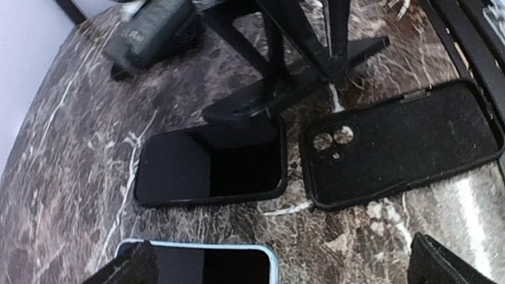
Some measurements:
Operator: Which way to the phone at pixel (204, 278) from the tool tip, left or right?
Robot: left
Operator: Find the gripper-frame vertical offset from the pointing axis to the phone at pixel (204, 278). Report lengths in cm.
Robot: 11.2 down
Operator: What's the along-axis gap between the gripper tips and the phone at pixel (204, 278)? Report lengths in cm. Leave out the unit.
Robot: 6.2
